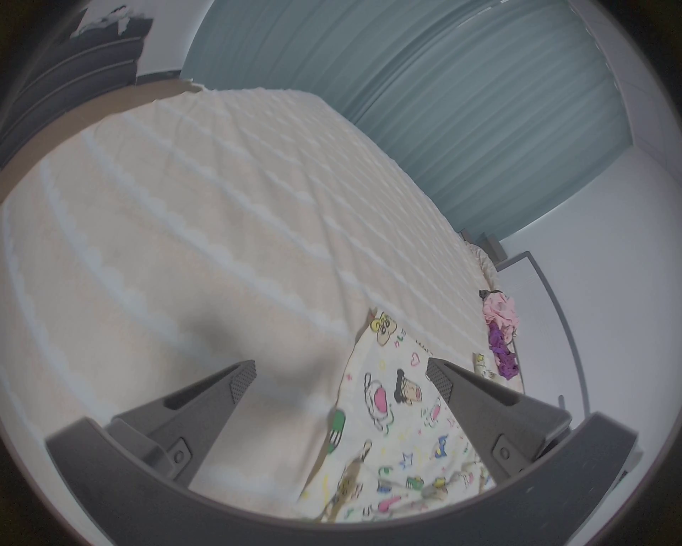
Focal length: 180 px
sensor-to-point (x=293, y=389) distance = 0.138 meters
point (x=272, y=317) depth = 0.158 meters
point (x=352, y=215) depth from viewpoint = 0.328 meters
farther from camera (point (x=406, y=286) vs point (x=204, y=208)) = point (x=406, y=286)
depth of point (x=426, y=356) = 0.263 meters
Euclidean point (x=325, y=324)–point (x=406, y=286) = 0.205 meters
